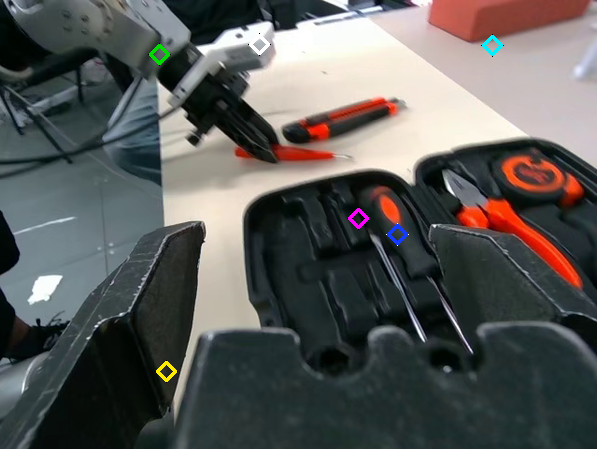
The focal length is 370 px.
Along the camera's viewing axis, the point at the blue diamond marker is 270 millimeters out.
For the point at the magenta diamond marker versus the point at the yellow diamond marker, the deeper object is the point at the magenta diamond marker.
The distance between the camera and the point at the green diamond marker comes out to 323 millimeters.
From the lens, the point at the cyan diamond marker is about 554 millimeters away.
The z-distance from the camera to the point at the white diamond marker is 317 millimeters.
